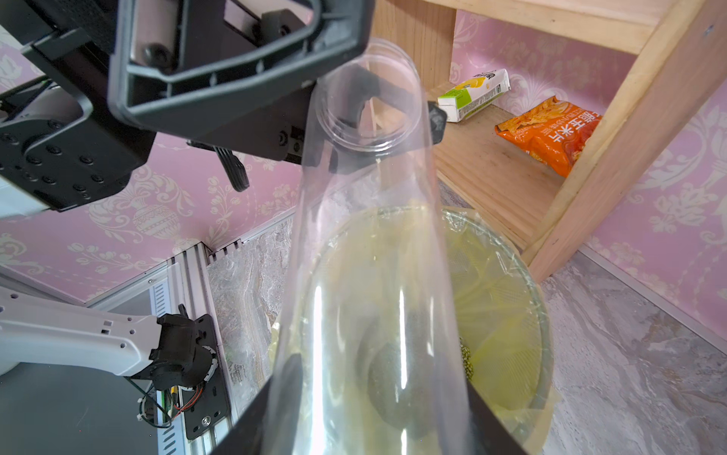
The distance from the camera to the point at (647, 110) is 0.19 meters.
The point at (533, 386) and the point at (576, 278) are 0.42 meters apart.
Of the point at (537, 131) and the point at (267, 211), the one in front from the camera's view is the point at (537, 131).
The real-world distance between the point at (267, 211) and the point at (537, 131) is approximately 0.66 meters.
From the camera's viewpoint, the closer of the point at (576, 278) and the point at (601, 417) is the point at (601, 417).
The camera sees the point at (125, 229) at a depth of 0.58 meters.
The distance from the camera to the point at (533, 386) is 0.19 meters.
